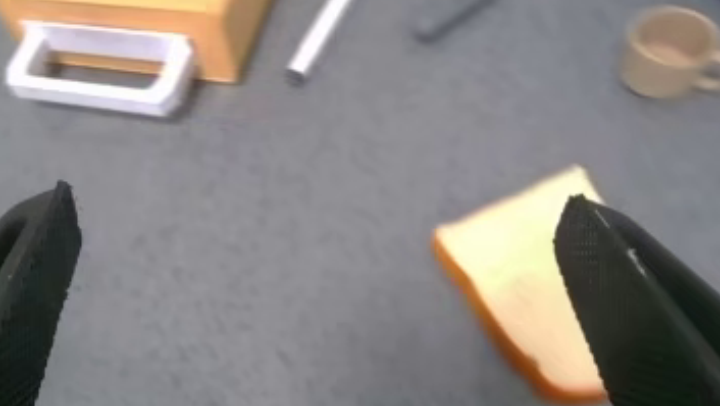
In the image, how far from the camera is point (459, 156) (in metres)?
0.486

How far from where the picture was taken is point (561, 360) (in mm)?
385

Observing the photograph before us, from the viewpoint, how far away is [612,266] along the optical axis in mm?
114

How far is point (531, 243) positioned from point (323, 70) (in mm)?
217

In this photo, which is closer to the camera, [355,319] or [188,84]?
[355,319]

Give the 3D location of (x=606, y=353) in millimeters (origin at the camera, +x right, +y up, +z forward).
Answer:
(40, -25, 114)

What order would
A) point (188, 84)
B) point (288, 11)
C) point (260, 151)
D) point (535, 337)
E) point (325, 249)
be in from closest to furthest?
1. point (535, 337)
2. point (325, 249)
3. point (260, 151)
4. point (188, 84)
5. point (288, 11)

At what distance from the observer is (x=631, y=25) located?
0.542 meters

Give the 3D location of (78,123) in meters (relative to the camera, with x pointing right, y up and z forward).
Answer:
(-0.230, 0.066, 0.519)

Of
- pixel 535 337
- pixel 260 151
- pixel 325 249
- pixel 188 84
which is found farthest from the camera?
pixel 188 84

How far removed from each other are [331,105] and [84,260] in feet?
0.715

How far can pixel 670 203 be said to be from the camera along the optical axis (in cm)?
45.9

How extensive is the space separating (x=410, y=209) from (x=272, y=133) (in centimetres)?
12.3

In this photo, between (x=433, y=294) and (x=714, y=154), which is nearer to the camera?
(x=433, y=294)

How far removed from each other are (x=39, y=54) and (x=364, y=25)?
0.265 meters

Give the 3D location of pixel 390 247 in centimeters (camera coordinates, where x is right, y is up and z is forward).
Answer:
(1.9, -3.0, 44.8)

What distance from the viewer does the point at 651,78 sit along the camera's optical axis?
1.600ft

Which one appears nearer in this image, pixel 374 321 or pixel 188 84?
pixel 374 321

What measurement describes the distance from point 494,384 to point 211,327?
0.587 feet

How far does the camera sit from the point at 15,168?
1.640ft

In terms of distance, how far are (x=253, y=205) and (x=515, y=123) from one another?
19.6 cm

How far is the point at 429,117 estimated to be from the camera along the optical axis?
505mm

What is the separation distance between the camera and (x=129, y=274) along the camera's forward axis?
445 mm
